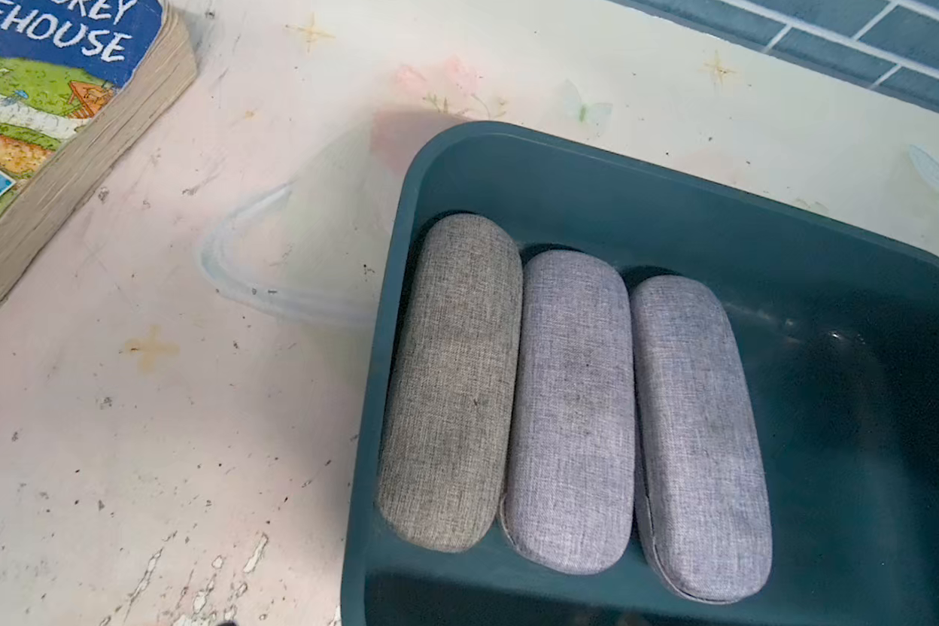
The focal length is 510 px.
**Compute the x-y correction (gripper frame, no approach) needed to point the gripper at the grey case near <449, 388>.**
0.4 inches to the right, 1.6 inches down

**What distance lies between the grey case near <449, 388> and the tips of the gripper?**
roughly 5.7 inches

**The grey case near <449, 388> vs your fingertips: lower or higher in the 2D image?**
higher

